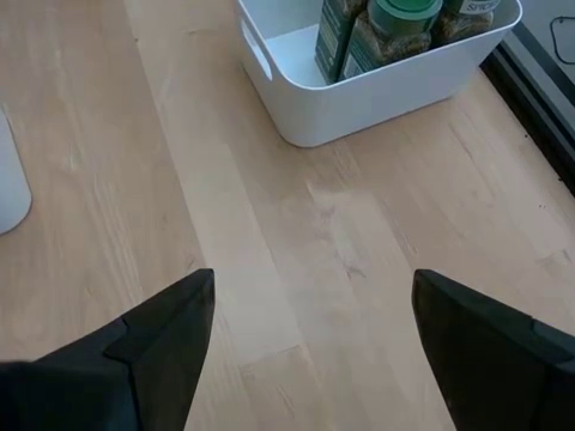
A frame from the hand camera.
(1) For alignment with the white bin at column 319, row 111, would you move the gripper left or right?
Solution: Right
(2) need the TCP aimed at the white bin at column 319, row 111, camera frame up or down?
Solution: Up
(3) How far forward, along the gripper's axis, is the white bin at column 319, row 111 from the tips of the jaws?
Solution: 182 mm
